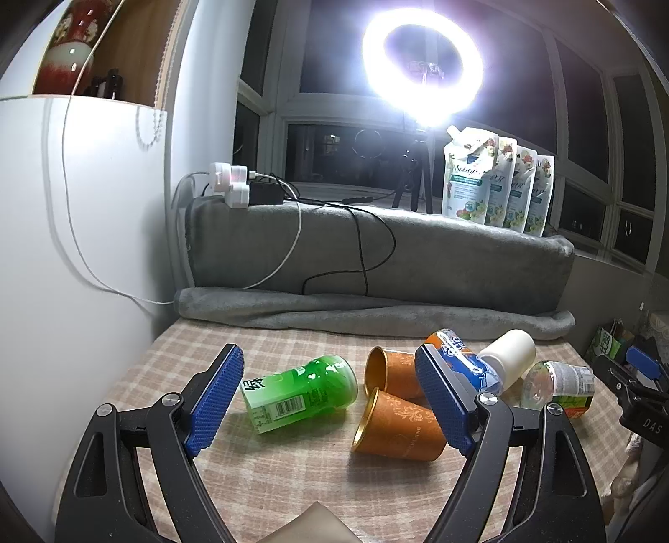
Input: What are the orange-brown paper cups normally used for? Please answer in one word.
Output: Drinking
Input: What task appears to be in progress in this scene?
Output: A robotic gripper appears to be preparing to pick up containers lying on a checked cloth.
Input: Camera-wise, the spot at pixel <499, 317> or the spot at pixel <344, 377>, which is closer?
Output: The spot at pixel <344, 377>.
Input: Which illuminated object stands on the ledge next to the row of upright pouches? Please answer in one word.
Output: Light
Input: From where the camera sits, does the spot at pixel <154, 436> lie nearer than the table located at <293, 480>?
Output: Yes.
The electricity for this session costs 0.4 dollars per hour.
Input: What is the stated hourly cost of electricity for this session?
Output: 0.4 dollars per hour
